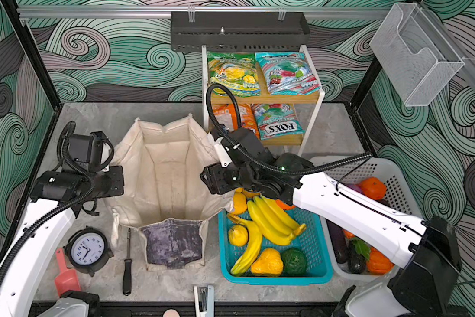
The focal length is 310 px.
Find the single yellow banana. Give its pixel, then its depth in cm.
(254, 240), 83.2 cm
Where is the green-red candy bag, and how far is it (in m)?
(284, 73), 0.789 m
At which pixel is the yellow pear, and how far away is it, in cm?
(270, 264), 79.2 cm
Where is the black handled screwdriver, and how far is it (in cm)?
(127, 263), 84.2 cm
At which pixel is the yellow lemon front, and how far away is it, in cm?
(238, 235), 84.7 cm
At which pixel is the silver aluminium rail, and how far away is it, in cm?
(247, 10), 96.4 cm
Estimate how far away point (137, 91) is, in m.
1.22
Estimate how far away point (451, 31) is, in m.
0.82
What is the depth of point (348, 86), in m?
1.22
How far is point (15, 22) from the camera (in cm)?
97.2
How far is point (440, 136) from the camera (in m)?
0.86
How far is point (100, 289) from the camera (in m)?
0.81
